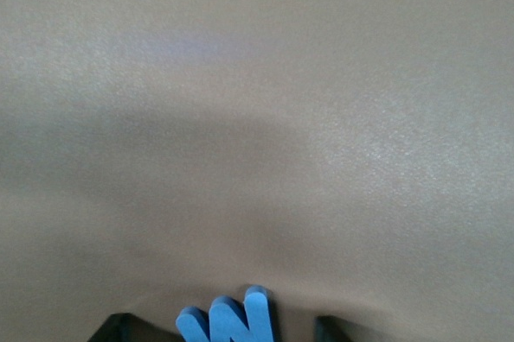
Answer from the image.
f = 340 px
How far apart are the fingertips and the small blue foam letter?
I estimate 30mm.
